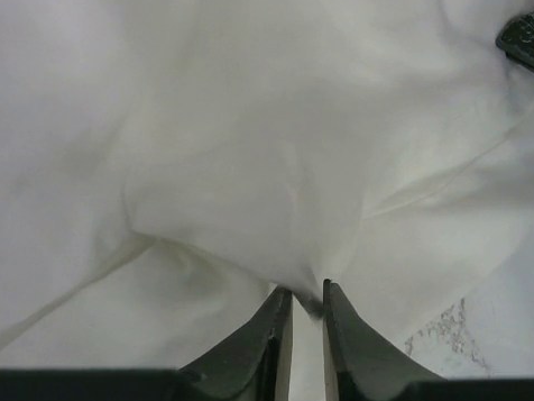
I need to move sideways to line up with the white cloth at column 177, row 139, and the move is 4.6 centimeters left.
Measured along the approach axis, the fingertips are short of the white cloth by 4.8 centimeters.
